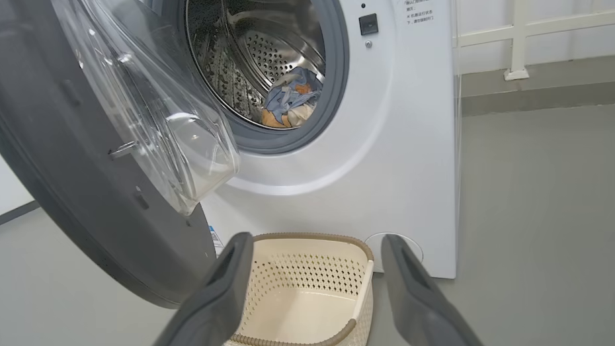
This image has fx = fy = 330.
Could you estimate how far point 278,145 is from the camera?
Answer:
541 mm
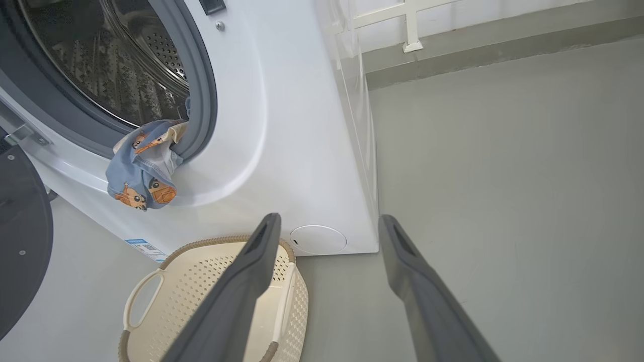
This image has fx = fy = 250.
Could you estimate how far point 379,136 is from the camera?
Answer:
726 mm
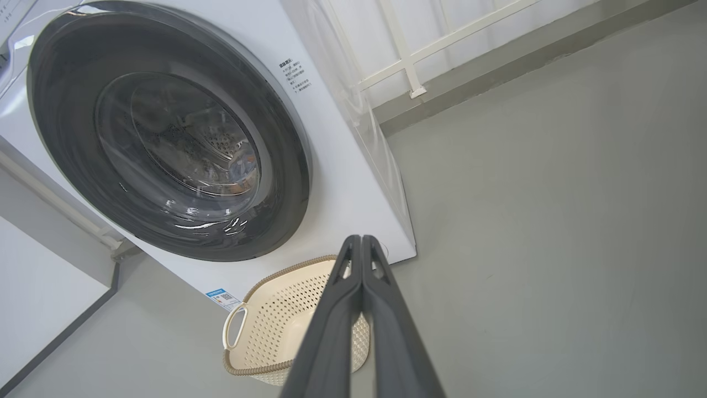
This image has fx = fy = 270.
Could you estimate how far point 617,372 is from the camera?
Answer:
307 mm
